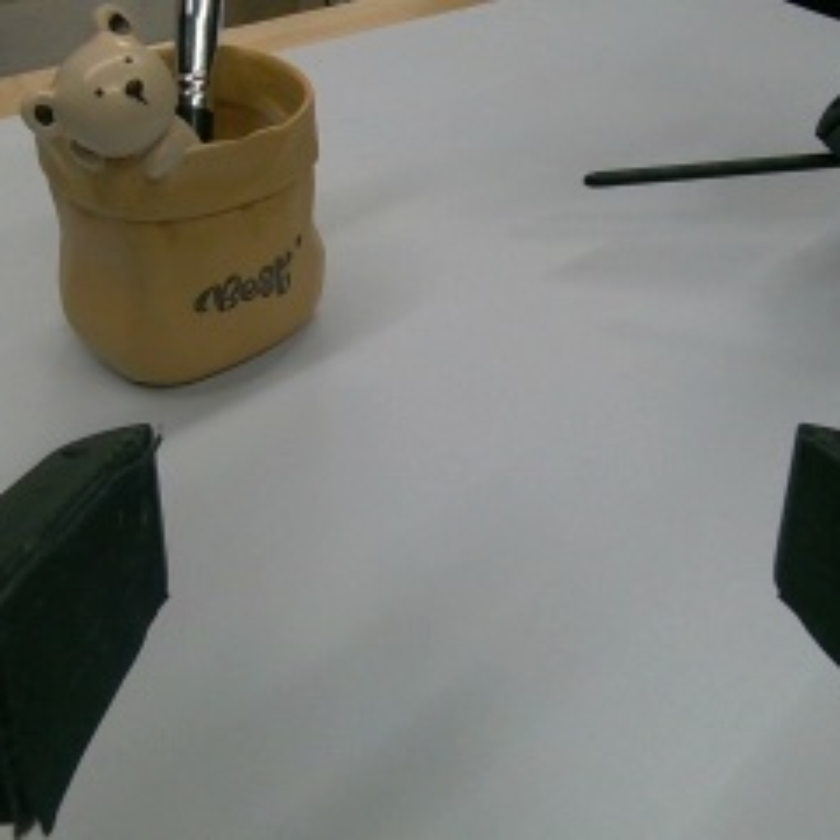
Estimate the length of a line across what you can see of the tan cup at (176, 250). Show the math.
Real span ≈ 9.2 cm
Endpoints: (166, 61), (184, 383)
Apparent span = √((184 − 166)² + (383 − 61)²) = 323 px
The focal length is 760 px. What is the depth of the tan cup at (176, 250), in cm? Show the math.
Depth = focal length × real span / apparent span = 760 × 9.2 / 323 = 21.6 cm
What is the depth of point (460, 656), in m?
0.185
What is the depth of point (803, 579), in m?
0.092
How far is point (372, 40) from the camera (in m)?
0.450
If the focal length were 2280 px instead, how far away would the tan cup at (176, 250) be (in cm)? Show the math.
Depth = focal length × real span / apparent span = 2280 × 9.2 / 323 = 64.9 cm
